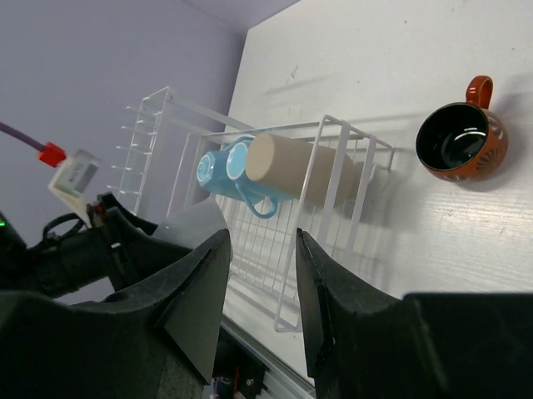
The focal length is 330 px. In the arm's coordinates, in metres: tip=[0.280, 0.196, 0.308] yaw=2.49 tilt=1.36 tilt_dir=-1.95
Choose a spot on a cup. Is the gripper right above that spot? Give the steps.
Cup: pixel (461, 139)
Where the gripper would land: (505, 281)
Offset right in the image: about -0.002 m
Offset up in the image: about 0.153 m
Image right, in the arm's axes = (cos(yaw), sin(yaw)) = (cos(2.49), sin(2.49)) = (-0.795, 0.606)
Image up, in the arm's axes = (-sin(yaw), cos(yaw)) = (-0.606, -0.795)
Move = offset right * image right + offset up * image up = -0.002 * (-0.795, 0.606) + 0.153 * (-0.606, -0.795) = (-0.091, -0.123) m
New position = tip + move = (0.280, 0.196) + (-0.091, -0.123) = (0.189, 0.073) m
Distance to move = sqrt((-0.091)^2 + (-0.123)^2) = 0.153 m
Lined up (within 0.02 m)? 0.153 >= 0.02, so no
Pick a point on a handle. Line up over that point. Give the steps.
Handle: pixel (480, 87)
Where the gripper would land: (505, 281)
Offset right in the image: about 0.037 m (measured parallel to the ground, though from here the point appears left of the landing spot)
Offset up in the image: about 0.181 m
Image right, in the arm's axes = (cos(yaw), sin(yaw)) = (cos(2.49), sin(2.49)) = (-0.795, 0.606)
Image up, in the arm's axes = (-sin(yaw), cos(yaw)) = (-0.606, -0.795)
Move = offset right * image right + offset up * image up = 0.037 * (-0.795, 0.606) + 0.181 * (-0.606, -0.795) = (-0.139, -0.121) m
New position = tip + move = (0.280, 0.196) + (-0.139, -0.121) = (0.141, 0.075) m
Distance to move = sqrt((-0.139)^2 + (-0.121)^2) = 0.184 m
Already lined up (within 0.02 m)? 0.184 >= 0.02, so no
